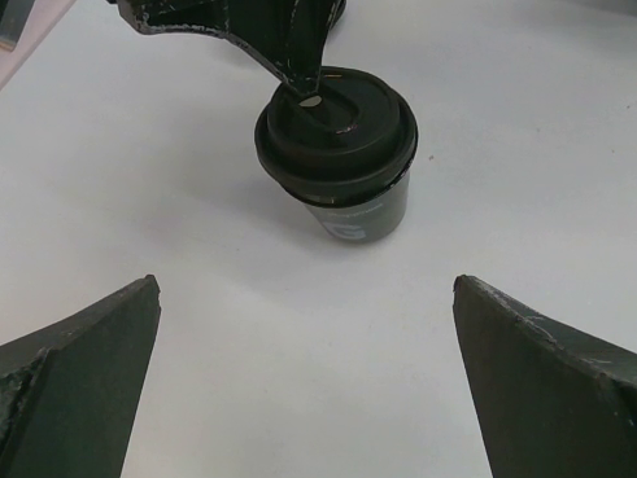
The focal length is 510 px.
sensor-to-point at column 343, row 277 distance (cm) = 36.3
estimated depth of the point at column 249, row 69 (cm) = 46.1
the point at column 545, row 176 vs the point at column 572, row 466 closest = point at column 572, row 466
